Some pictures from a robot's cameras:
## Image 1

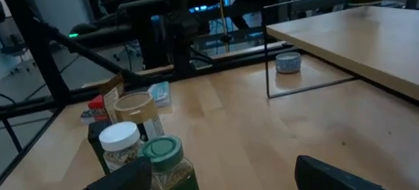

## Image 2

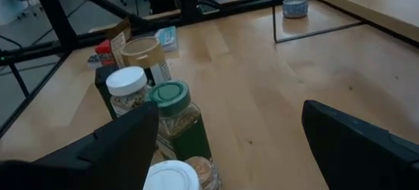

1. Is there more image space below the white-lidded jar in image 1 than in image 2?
no
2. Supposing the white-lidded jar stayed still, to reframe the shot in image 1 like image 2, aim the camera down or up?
down
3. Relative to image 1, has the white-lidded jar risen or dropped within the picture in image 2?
risen
